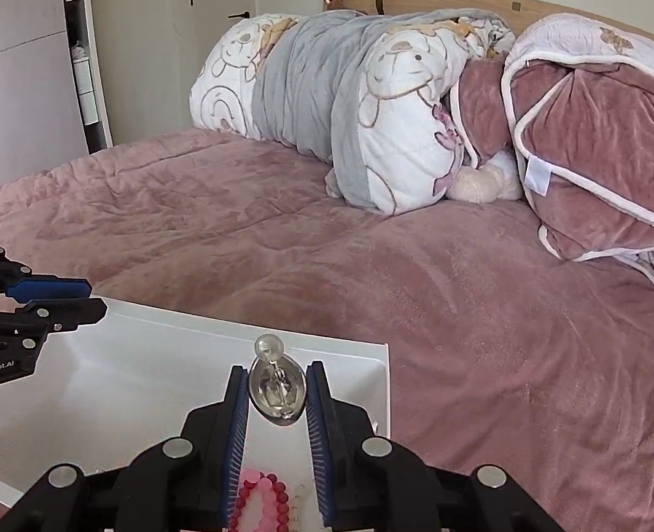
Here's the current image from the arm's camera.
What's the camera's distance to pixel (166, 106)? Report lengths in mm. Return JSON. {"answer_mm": 2536}
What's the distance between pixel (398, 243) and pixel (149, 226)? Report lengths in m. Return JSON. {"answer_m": 0.46}
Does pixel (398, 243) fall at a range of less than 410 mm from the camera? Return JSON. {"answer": false}
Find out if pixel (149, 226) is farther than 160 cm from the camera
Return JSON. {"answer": false}
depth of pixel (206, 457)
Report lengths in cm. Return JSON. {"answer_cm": 8}
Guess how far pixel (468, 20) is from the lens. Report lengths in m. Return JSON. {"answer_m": 0.77}
